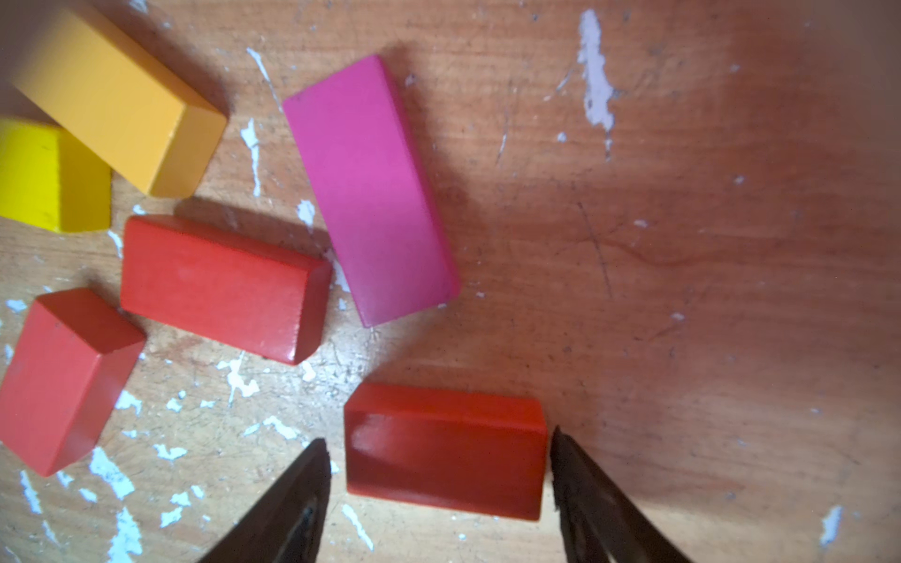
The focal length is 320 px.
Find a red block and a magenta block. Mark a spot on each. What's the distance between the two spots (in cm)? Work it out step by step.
Red block: pixel (439, 448), depth ≈ 8.9 cm
Magenta block: pixel (345, 116), depth ≈ 8.0 cm
Offset across the image ≈ 8.7 cm
Depth offset = 8.9 - 8.0 = 0.9 cm
Total distance = √(offset across the image² + depth offset²) = √(8.7² + 0.9²) = 8.7 cm
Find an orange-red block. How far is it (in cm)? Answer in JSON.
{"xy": [239, 290], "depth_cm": 9.1}
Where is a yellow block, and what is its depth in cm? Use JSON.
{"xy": [89, 75], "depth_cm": 8.5}
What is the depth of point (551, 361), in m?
0.097
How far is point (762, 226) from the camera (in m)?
0.083
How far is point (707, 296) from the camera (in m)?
0.088
